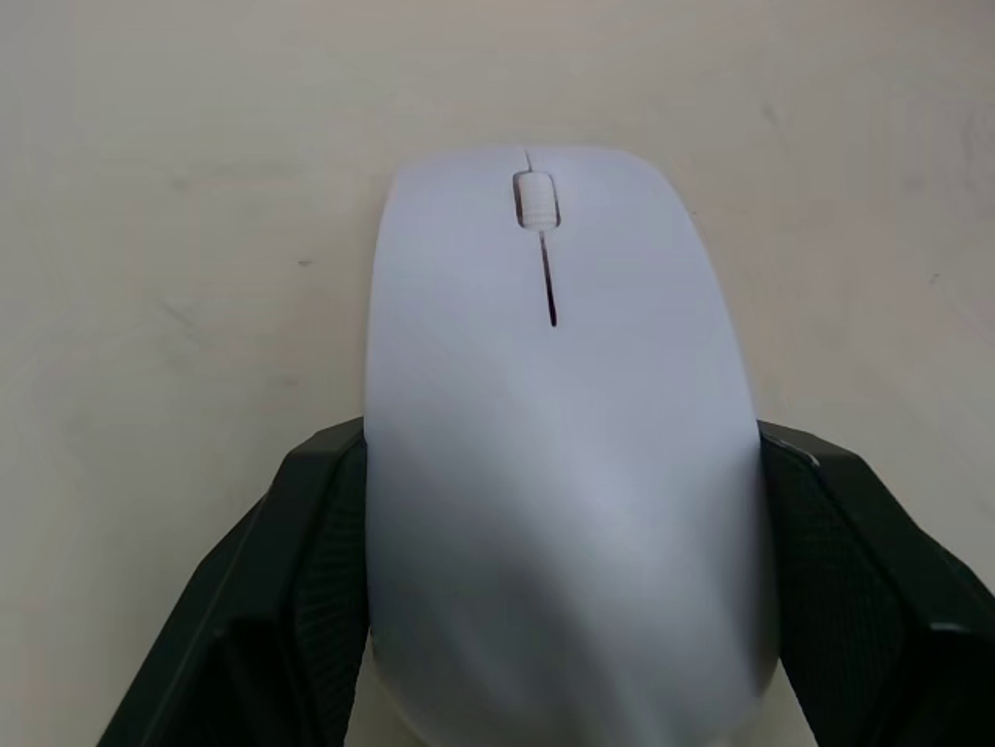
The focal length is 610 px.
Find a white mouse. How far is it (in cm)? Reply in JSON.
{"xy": [571, 571], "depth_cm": 7.3}
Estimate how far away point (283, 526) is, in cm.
6.6
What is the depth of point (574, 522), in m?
0.075
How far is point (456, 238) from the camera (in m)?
0.103
